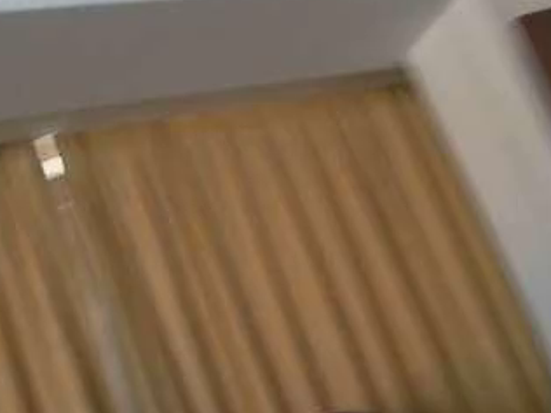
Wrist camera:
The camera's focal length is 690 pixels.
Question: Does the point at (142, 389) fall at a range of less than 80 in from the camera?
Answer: yes

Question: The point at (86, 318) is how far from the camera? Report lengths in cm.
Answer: roughly 168 cm

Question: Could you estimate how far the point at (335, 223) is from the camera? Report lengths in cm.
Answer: roughly 204 cm

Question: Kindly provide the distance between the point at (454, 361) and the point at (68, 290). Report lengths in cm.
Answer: roughly 109 cm

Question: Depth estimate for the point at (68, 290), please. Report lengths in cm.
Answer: roughly 171 cm

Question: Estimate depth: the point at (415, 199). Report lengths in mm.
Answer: roughly 2140 mm

